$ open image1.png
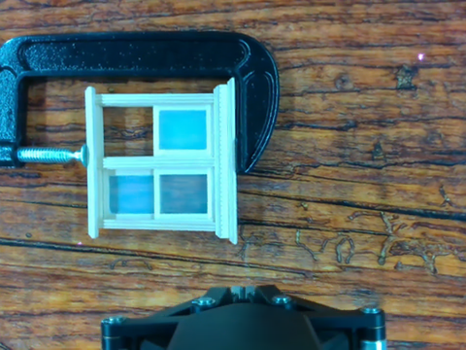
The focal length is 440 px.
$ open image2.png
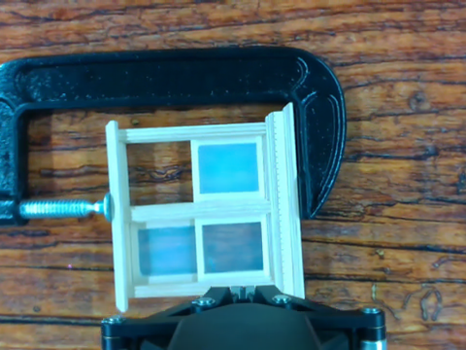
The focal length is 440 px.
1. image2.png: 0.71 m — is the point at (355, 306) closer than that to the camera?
Yes
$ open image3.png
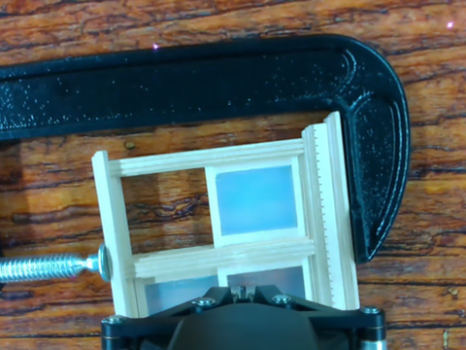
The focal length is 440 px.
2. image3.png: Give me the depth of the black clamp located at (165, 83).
0.266 m
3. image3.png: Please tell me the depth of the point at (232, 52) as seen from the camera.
0.265 m
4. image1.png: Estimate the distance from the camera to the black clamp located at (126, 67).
0.445 m
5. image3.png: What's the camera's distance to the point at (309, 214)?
0.272 m
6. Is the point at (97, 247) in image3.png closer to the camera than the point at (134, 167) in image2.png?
Yes
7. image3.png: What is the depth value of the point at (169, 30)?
0.277 m
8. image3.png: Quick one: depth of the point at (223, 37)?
0.277 m
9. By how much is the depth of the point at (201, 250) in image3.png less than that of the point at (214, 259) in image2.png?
0.086 m
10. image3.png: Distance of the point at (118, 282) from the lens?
0.267 m
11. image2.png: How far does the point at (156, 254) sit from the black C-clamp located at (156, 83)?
0.139 m
